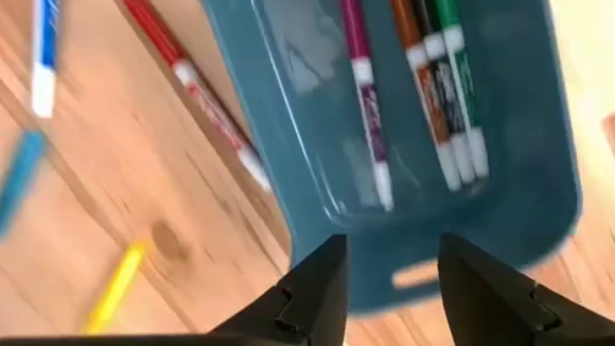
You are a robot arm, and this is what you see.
**Question:** Which edge should a side-to-side scan start from, right or left, if the light blue marker located at [29, 152] is meant to come ahead of the green marker located at [448, 14]?
**Answer:** Left.

**Question:** Which side of the light blue marker located at [29, 152] is the inner side, facing the green marker located at [448, 14], in the image, left or right?
**Answer:** Right.

**Question:** If you spun the picture half a turn, which of the light blue marker located at [29, 152] or the green marker located at [448, 14] would sit higher in the frame?
**Answer:** The light blue marker.

